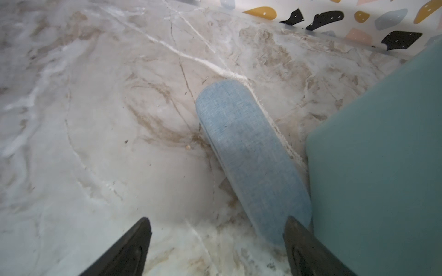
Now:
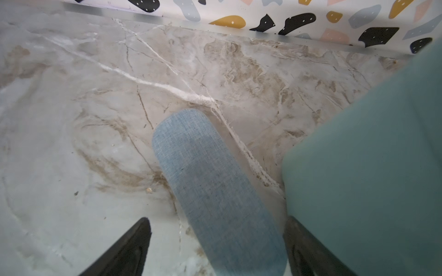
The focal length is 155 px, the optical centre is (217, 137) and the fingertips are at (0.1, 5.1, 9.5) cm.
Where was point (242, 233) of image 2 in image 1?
[276, 184]
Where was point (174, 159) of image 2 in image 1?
[218, 117]
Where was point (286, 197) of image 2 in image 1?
[309, 169]
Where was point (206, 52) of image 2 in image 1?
[241, 36]
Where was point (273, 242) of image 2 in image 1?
[301, 196]
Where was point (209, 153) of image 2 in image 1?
[249, 116]
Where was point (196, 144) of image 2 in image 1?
[237, 107]
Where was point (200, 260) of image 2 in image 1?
[231, 210]
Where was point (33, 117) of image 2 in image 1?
[91, 73]
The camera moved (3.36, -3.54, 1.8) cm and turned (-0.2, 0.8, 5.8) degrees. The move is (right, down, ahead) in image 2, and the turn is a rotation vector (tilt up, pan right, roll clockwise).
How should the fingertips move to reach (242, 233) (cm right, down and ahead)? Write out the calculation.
In image 1: (276, 184)
Lens distortion: small
With the camera's turn undone = (276, 184) rotated by (0.2, -0.8, -5.8) degrees = (278, 177)
Disparity in y = 177 - 233 = -56 px
Pixels from centre = 177 - 137 = 40 px
Depth = (focal length * move down - pixels from centre * move ahead) / disparity = (155 * (-3.54) - 40 * 1.8) / (-56) = (-548.7 - 72) / (-56) = -620.7 / (-56) = 11.1 cm
Right of the camera ~ 1.8 cm
Down from the camera ~ 6.4 cm
Offset = (right, down, depth) - fingertips = (1.8, 6.4, 11.1) - (0.1, 5.1, 9.5) = (1.7, 1.3, 1.6) cm
Would the fingertips close on that exact spot? no
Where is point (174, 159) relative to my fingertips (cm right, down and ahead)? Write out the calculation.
In image 1: (218, 117)
Lens distortion: small
With the camera's turn undone = (218, 117) rotated by (0.2, -0.8, -5.8) degrees = (214, 117)
Disparity in y = 117 - 159 = -42 px
Pixels from centre = 117 - 137 = -20 px
Depth = (focal length * move down - pixels from centre * move ahead) / disparity = (155 * (-3.54) - (-20) * 1.8) / (-42) = (-548.7 - (-36)) / (-42) = -512.7 / (-42) = 12.2 cm
Right of the camera = (x - centre x) * depth / focal length = (174 - 217) * 12.2 / 155 = -3.4 cm
Down from the camera = (y - centre y) * depth / focal length = (159 - 137) * 12.2 / 155 = 1.7 cm
Offset = (right, down, depth) - fingertips = (-3.4, 1.7, 12.2) - (0.1, 5.1, 9.5) = (-3.5, -3.4, 2.7) cm
Would the fingertips close on that exact spot? no
